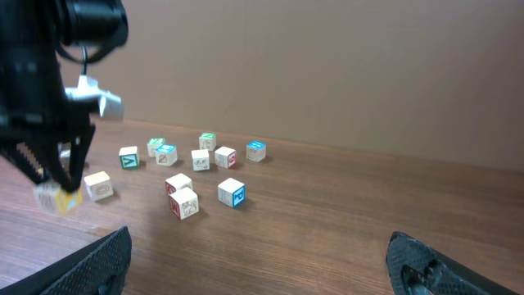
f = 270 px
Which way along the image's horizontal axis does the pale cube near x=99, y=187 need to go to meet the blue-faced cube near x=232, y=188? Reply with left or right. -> right
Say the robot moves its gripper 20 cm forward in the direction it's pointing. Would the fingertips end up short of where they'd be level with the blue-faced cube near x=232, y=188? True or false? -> True
